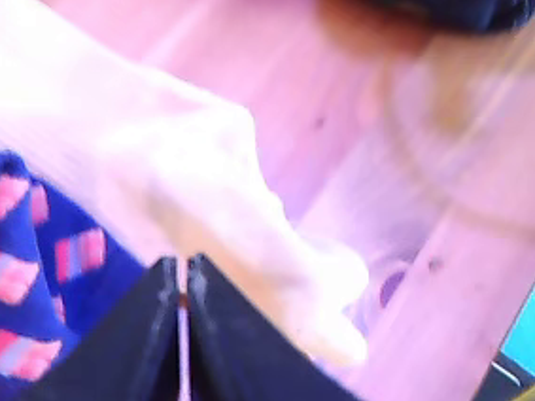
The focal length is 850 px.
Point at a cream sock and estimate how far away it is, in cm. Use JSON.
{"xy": [152, 152], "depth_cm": 33.0}
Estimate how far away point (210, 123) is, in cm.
33.2
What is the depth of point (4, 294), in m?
0.266
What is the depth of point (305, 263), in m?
0.292
